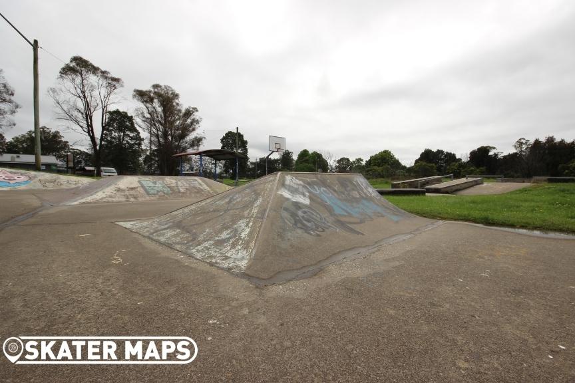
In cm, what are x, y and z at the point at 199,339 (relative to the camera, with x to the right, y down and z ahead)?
(-67, 113, 188)

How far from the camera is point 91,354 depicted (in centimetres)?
173

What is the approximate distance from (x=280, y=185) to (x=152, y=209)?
6480mm

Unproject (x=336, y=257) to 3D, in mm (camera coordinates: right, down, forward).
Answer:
(755, 1023, 3787)

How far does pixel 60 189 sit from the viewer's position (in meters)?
16.6

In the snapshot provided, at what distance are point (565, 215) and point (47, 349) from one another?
11276 mm

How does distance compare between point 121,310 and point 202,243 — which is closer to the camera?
point 121,310

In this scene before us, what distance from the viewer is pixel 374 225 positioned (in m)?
5.80

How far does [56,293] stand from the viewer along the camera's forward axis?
8.52 ft

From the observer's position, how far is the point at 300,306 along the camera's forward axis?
238cm

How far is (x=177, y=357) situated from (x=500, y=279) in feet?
12.1

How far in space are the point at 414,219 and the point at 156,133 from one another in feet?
114

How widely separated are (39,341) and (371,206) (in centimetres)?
677

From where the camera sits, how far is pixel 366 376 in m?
1.52

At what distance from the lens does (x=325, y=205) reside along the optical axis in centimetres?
576

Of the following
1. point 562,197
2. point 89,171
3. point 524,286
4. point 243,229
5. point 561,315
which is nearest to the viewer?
point 561,315

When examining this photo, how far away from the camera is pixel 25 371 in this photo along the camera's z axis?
156cm

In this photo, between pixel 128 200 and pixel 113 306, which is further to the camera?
pixel 128 200

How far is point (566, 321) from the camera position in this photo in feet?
7.04

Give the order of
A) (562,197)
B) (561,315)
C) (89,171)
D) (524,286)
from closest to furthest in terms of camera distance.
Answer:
(561,315)
(524,286)
(562,197)
(89,171)

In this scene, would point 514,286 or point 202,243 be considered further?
point 202,243

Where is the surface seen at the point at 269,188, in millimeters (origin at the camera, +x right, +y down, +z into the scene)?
(-393, -67, 5461)

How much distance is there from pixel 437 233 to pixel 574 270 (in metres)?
2.35
